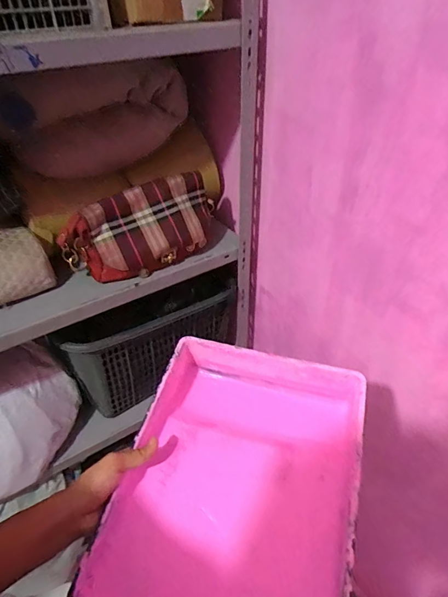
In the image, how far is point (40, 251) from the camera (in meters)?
0.814

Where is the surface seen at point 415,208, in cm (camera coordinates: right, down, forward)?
(30.3, -14.3, 62.2)

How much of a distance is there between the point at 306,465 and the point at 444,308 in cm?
34.8

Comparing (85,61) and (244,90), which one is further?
(244,90)

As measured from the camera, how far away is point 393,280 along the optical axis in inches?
28.16

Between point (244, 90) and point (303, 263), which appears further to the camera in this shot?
point (303, 263)

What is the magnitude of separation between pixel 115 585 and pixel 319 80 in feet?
2.632

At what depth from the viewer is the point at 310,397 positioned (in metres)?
0.615

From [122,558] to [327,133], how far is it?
727mm

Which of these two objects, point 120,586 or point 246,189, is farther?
point 246,189

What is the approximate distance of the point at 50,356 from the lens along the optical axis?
3.254ft

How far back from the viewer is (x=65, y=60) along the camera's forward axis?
1.914ft

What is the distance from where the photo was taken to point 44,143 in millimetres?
905

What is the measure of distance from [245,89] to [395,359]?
61.6cm

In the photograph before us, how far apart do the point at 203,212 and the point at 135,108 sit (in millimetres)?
268

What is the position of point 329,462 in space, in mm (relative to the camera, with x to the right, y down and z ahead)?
(140, 218, 522)

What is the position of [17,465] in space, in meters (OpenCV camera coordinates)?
(-0.495, 0.399, 0.940)

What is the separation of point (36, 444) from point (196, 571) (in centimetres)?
65.6

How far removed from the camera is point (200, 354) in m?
0.625

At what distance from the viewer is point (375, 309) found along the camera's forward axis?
78.4 cm

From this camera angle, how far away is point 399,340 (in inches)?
30.25

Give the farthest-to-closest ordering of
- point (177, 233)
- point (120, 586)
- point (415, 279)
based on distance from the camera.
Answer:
point (177, 233) → point (415, 279) → point (120, 586)

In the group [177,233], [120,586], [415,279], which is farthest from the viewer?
[177,233]
